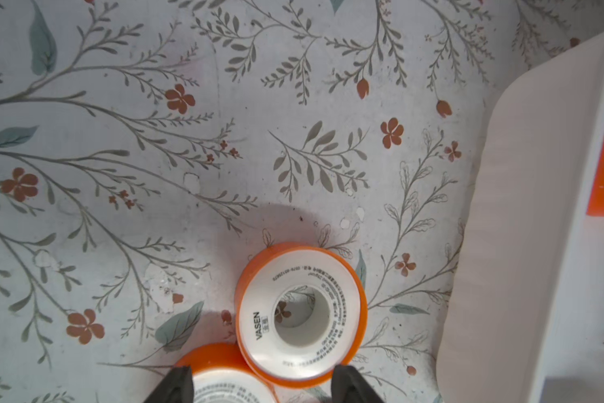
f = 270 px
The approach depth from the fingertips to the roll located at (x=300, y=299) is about 67 mm.
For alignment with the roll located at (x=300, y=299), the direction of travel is right.
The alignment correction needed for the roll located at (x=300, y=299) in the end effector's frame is 19 mm right and 23 mm down.
